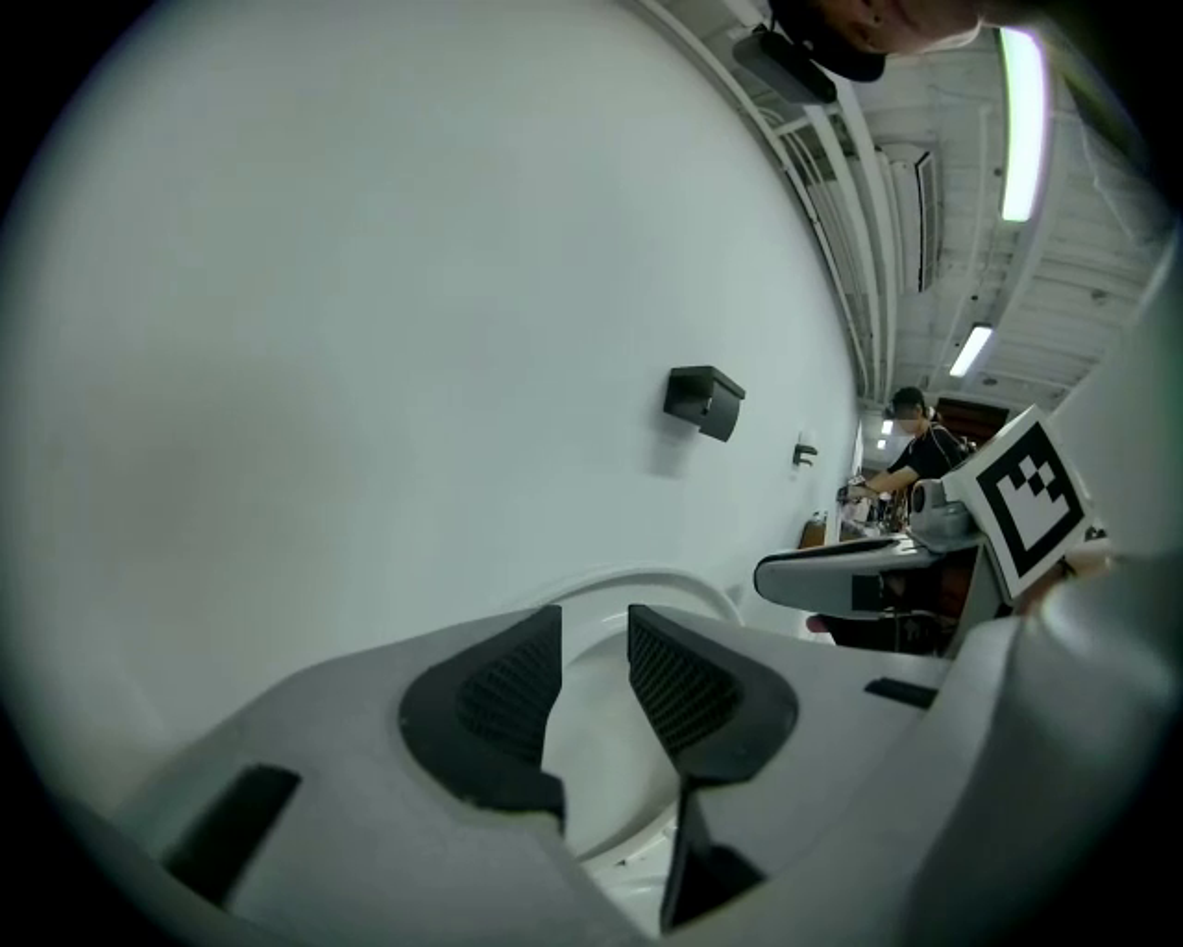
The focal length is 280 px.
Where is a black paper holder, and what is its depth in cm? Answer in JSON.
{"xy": [703, 398], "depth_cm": 52.2}
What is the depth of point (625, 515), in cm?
57.0
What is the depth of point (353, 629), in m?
0.295
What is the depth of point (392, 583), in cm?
32.5
